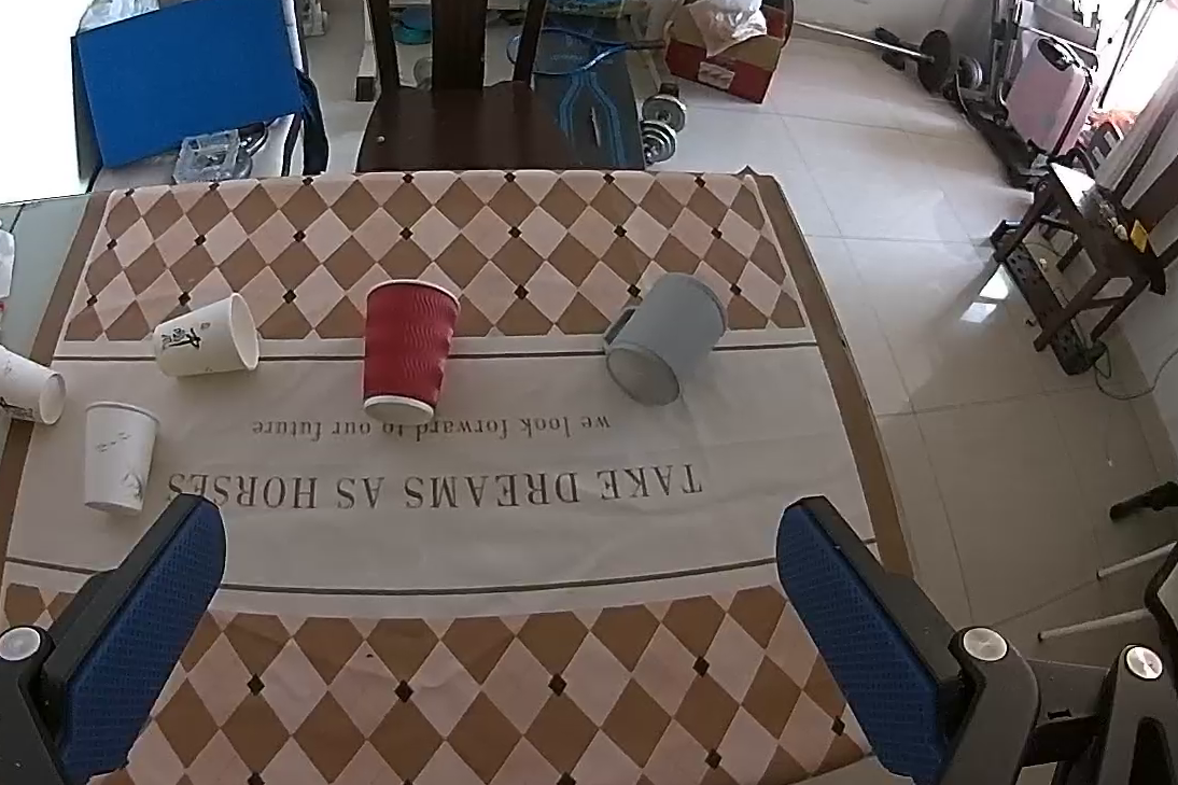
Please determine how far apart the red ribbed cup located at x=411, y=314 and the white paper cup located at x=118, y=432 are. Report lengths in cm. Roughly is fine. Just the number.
28
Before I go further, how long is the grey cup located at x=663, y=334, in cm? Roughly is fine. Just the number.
12
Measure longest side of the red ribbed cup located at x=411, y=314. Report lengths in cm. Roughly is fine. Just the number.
12
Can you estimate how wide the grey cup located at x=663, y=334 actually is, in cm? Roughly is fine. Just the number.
8
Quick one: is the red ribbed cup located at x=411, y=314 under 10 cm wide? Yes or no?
yes
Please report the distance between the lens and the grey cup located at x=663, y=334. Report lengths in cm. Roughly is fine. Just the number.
58
